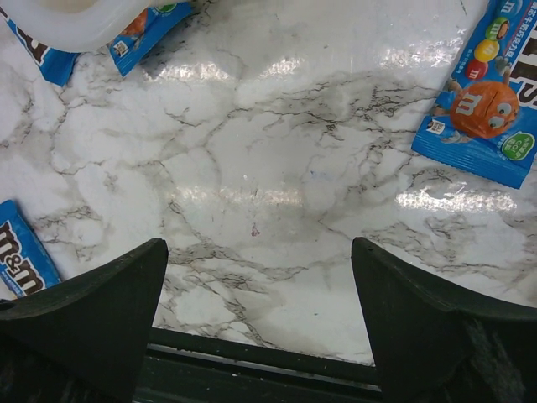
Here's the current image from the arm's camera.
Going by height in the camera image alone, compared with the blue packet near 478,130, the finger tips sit lower.
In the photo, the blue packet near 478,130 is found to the right of the gripper.
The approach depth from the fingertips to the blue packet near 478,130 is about 0.067 m.
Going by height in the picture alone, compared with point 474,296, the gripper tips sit higher.
